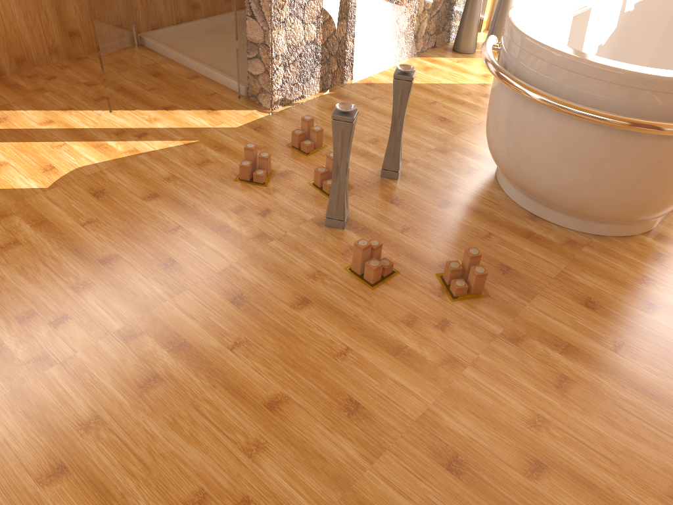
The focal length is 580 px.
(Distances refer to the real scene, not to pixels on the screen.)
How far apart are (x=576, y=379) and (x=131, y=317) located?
1348 mm

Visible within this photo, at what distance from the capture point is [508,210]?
2.38m

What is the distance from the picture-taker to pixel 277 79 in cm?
283

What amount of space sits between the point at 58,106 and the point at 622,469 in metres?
2.79

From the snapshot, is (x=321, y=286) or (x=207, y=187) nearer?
(x=321, y=286)

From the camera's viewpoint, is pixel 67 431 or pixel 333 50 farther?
pixel 333 50

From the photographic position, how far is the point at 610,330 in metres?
1.88

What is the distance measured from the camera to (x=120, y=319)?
178 centimetres

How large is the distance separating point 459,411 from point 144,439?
83 centimetres

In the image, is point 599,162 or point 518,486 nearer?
point 518,486

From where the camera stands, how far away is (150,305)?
6.02ft

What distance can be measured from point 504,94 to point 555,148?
0.29 metres

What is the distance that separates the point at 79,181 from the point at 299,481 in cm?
158

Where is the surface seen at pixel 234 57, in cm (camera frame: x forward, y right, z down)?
(343, -60, -115)

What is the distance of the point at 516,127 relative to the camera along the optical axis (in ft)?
6.95

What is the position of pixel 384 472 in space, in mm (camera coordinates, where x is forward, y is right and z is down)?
(1441, 118, 544)

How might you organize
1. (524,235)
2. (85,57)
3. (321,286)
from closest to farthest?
1. (321,286)
2. (524,235)
3. (85,57)

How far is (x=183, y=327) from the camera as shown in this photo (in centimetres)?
177

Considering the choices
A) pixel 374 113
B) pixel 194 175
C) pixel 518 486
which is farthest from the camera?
pixel 374 113

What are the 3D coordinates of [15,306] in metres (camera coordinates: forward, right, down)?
(1.80, -0.99, 0.17)

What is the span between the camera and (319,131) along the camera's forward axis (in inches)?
103

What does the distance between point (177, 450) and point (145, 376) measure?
26 centimetres

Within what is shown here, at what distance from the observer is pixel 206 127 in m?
2.77
